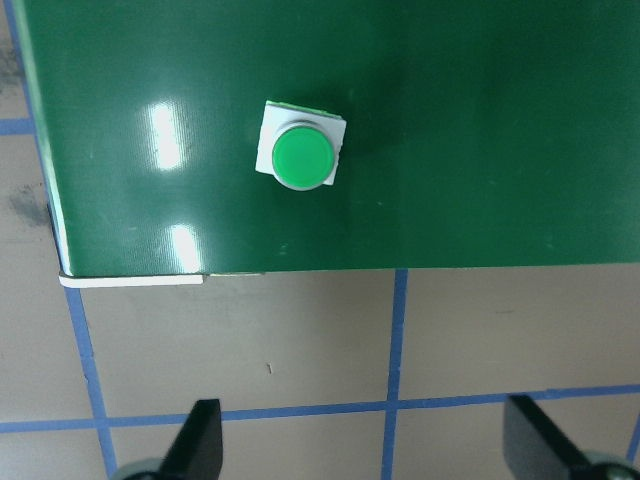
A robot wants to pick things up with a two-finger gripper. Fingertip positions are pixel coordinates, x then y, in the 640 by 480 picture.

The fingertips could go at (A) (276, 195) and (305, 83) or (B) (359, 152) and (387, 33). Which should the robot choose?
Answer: A

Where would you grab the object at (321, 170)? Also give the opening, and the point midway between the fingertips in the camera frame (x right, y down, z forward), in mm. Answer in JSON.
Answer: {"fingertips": [[238, 129], [357, 157]], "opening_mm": 62, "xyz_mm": [-13, -48, 235]}

